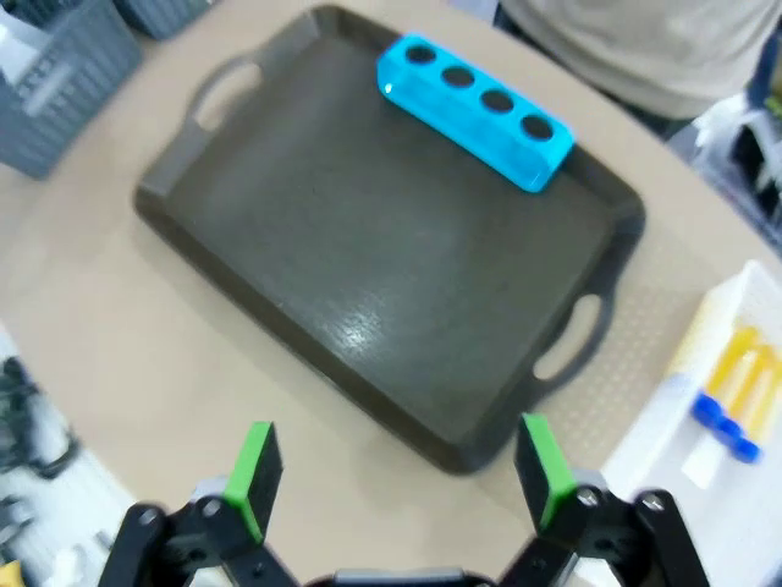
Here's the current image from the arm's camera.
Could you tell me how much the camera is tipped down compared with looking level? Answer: 79°
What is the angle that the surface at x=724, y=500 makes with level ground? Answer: 1°
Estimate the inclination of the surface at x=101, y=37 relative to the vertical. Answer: 5°
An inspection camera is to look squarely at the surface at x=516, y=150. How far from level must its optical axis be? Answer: 6°
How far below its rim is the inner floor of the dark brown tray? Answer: 0.021 m
